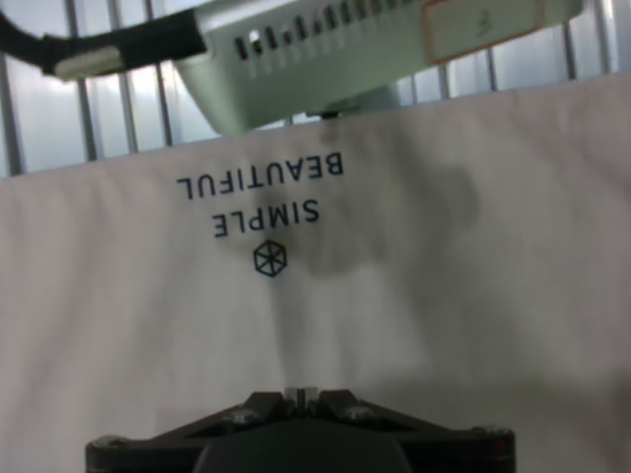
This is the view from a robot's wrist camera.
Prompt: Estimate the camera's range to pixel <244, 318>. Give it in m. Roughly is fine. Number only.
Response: 0.31

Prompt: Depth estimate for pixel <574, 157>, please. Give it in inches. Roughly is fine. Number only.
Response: 12

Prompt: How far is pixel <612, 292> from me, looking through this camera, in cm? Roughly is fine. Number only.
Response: 30

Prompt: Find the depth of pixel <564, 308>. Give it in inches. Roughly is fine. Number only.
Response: 12

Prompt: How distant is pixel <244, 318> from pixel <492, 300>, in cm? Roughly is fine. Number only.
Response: 13

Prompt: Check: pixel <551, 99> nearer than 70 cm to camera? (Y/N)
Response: Y

